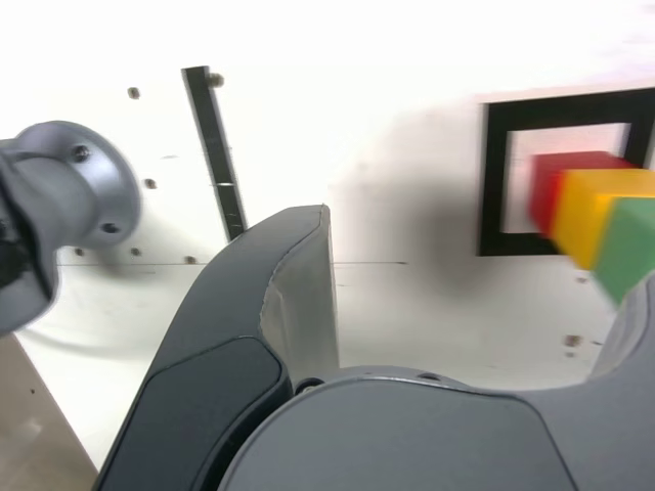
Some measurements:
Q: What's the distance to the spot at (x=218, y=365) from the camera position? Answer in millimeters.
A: 71 mm
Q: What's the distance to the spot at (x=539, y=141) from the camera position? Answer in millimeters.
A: 245 mm
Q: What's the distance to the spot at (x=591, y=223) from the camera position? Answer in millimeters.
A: 184 mm
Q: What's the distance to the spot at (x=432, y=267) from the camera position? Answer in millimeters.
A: 300 mm
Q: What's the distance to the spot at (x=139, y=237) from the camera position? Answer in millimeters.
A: 337 mm
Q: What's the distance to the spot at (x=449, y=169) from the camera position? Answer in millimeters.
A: 263 mm
